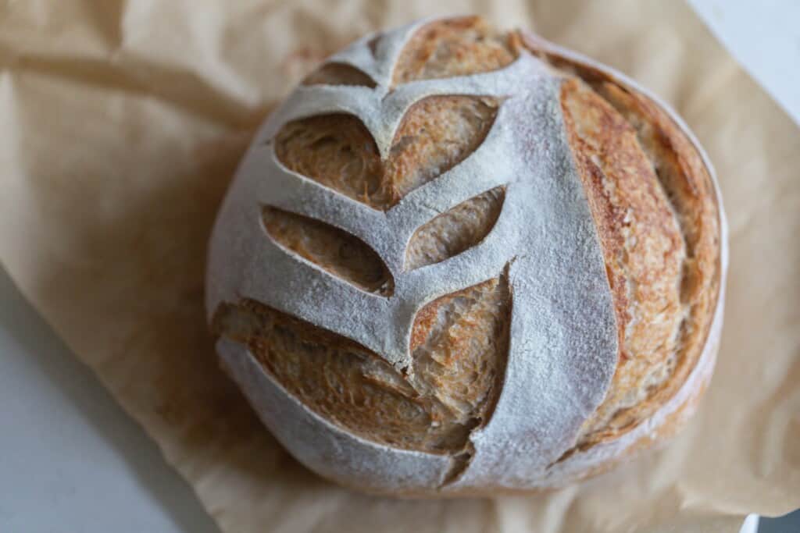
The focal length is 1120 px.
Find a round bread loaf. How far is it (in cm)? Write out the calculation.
Position in the image: (466, 264)
Opposite edges: (210, 272), (723, 257)
Apparent span = sqrt((723 - 210)^2 + (272 - 257)^2) = 513 px
Actual span ≈ 21.0 cm
Depth = focal length * actual span / apparent span = 1120 * 21.0 / 513 = 45.8 cm
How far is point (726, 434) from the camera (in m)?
0.52
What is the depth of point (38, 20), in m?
0.54
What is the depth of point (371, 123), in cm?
46.1
